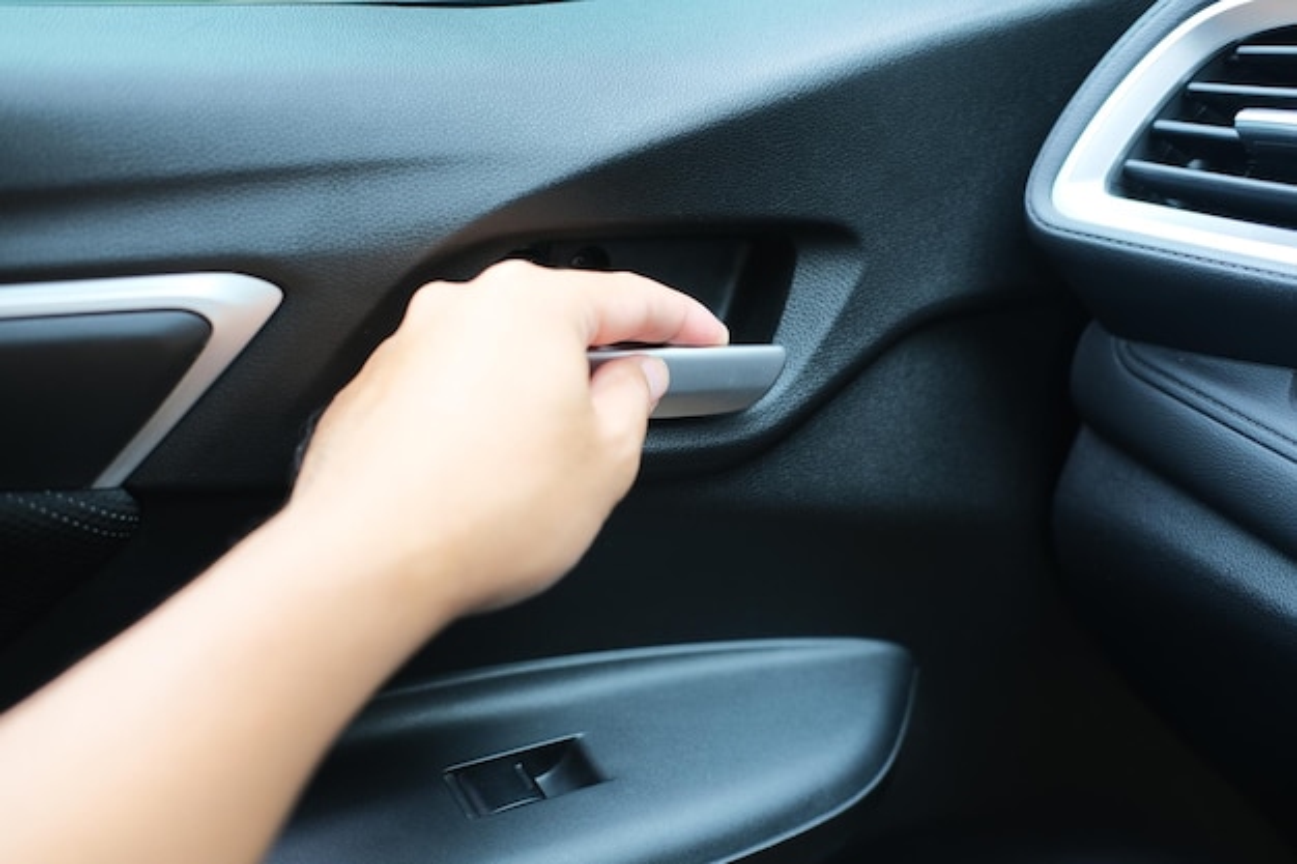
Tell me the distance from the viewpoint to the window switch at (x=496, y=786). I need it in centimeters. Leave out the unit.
96.3

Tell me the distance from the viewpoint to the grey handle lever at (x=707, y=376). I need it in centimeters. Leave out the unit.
93.3

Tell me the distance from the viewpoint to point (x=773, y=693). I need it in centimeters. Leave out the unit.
102.4

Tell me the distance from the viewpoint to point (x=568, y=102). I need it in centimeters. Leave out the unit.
92.1

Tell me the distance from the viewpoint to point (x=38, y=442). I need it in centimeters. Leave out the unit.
87.6

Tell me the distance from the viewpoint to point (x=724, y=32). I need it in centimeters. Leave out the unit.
95.6

